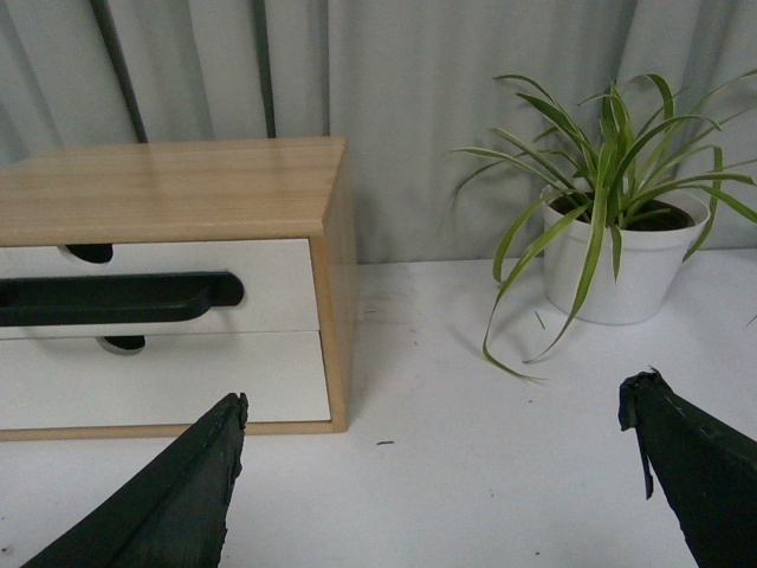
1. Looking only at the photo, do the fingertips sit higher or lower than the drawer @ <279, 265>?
lower
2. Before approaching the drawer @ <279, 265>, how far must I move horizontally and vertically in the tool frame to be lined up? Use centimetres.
left 8.0 and down 8.6
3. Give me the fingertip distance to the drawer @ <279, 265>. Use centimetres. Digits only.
25.6
